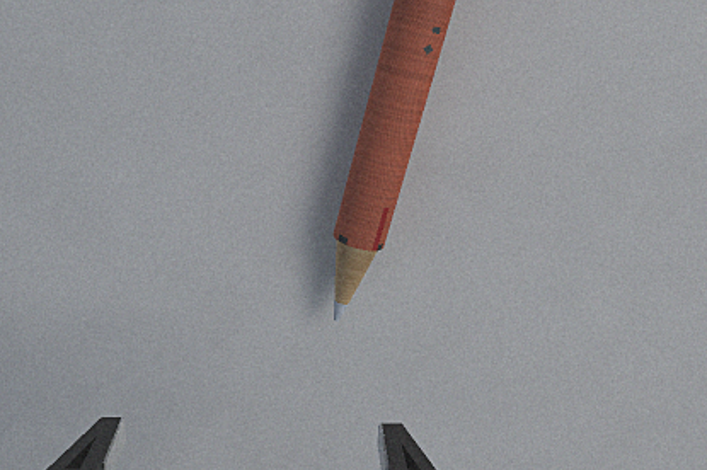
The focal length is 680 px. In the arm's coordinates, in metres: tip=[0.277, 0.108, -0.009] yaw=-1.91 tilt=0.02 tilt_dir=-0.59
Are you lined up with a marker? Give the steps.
Marker: at (409, 55)
Going straight down, the gripper lands at: (265, 303)
Offset right in the image ≈ 0.037 m
Offset up in the image ≈ 0.077 m
Image right, in the arm's axes = (cos(yaw), sin(yaw)) = (cos(-1.91), sin(-1.91)) = (-0.333, -0.943)
Image up, in the arm's axes = (-sin(yaw), cos(yaw)) = (0.943, -0.333)
Move = offset right × image right + offset up × image up = 0.037 × (-0.333, -0.943) + 0.077 × (0.943, -0.333) = (0.060, -0.061) m
Goal = tip + move = (0.277, 0.108) + (0.060, -0.061) = (0.337, 0.047) m
Length of the move = √(0.060² + (-0.061)²) = 0.086 m
Lined up (within 0.02 m)? 0.086 ≥ 0.02, so no
